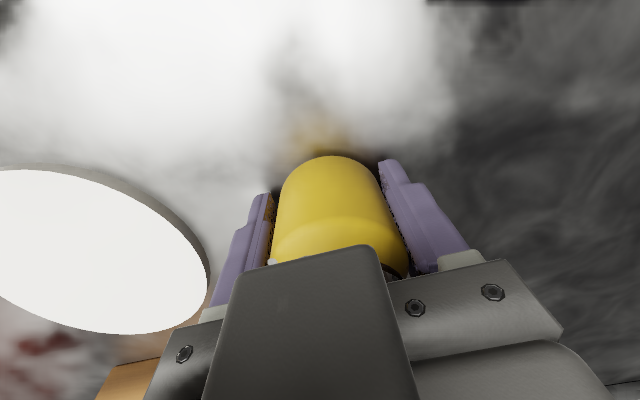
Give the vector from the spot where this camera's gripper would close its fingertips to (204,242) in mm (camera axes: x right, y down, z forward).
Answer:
(-85, 31, 28)

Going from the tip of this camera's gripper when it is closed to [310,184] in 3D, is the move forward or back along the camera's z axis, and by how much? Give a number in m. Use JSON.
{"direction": "back", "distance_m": 0.034}

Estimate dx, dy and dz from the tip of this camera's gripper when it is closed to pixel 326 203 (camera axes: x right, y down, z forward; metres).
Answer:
(-0.002, 0.003, -0.051)

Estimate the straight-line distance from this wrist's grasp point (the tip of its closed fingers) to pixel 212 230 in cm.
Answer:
8.4

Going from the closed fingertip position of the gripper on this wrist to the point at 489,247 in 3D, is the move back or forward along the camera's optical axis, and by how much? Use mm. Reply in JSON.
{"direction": "forward", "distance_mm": 41}

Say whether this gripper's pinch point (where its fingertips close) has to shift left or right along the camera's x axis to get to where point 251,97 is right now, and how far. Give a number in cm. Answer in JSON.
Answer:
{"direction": "left", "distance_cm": 4.0}

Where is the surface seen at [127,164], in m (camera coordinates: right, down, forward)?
(-0.109, -0.020, 0.153)

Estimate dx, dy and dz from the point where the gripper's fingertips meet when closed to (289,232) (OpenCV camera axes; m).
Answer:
(-0.017, 0.014, -0.055)

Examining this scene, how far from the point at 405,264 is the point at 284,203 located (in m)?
0.060

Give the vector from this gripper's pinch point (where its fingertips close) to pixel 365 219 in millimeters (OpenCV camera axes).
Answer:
(12, 9, -58)

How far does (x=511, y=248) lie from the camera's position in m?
0.201

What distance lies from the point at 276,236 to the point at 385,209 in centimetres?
4.9

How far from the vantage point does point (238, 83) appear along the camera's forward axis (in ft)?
0.431

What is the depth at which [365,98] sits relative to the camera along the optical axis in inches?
5.41

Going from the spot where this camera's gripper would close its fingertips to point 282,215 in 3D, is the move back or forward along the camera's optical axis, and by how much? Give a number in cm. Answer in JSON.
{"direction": "back", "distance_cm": 3.7}

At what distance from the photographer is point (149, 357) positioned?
0.873 feet

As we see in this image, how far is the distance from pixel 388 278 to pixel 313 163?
2.96 inches

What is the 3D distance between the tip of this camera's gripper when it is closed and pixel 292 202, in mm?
42

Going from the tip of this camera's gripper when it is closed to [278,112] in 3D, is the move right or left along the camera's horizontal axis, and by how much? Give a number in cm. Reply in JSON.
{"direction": "left", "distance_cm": 2.7}

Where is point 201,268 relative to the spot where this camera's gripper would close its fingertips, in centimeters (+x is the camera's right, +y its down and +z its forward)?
(-8.8, 5.0, 3.0)
